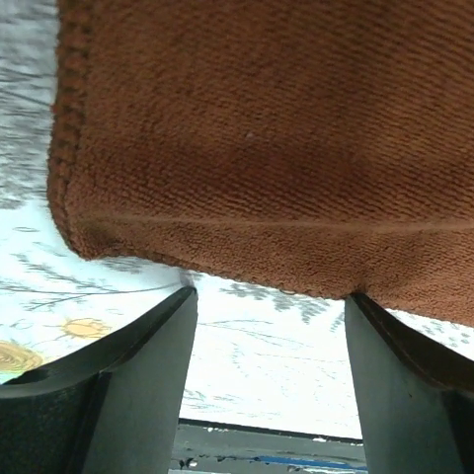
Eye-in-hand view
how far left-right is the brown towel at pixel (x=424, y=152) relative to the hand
right 3.5cm
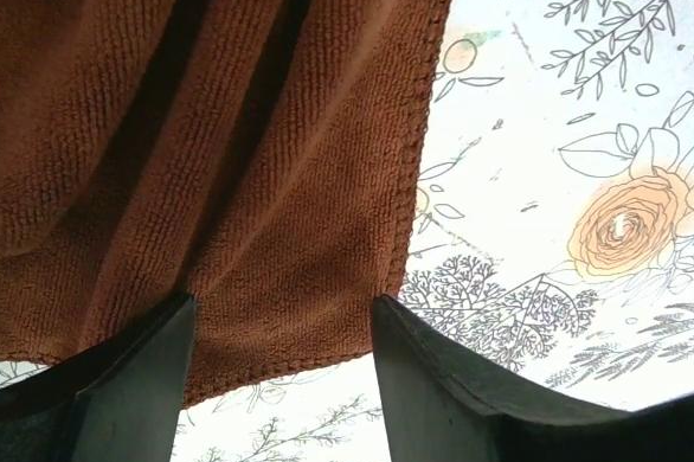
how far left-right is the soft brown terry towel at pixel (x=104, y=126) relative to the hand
left 3.6cm
